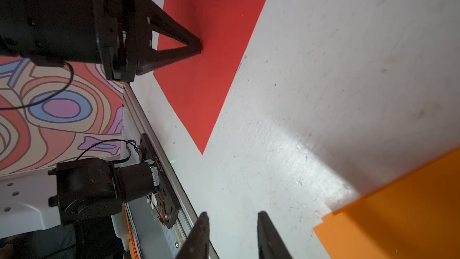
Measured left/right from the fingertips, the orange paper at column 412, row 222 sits 90 millimeters to the right.
